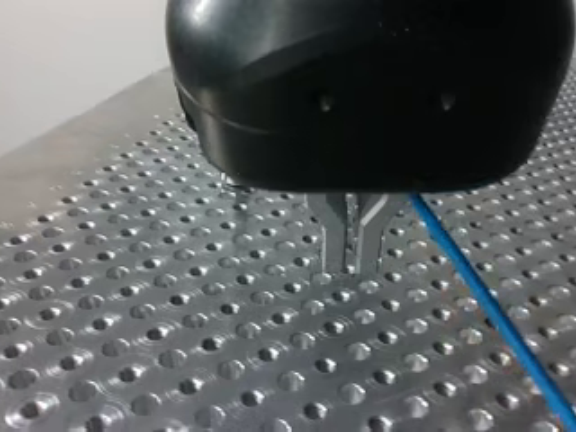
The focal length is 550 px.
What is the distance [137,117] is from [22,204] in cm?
13.4

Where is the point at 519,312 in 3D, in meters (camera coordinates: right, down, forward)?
(0.093, 0.039, 0.217)

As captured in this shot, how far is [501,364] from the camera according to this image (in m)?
0.189

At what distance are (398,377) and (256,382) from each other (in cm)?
4.7

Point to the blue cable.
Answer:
[499, 315]

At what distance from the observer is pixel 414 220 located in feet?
0.915

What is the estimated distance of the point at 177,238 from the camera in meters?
0.250

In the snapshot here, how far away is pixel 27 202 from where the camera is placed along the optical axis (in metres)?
0.271

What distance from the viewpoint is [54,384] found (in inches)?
6.71

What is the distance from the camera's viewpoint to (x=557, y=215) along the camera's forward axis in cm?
29.2

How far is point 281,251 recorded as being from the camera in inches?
9.63

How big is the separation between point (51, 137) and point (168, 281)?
6.64 inches

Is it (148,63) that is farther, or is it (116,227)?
(148,63)

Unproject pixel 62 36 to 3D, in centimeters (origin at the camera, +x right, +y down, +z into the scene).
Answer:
(-51.5, -40.8, 129.0)

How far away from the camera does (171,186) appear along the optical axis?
0.294 m

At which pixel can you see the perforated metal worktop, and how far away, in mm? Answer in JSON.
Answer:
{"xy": [103, 359], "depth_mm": 181}

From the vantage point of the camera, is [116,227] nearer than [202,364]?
No

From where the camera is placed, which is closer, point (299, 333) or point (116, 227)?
point (299, 333)

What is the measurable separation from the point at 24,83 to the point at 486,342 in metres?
1.427
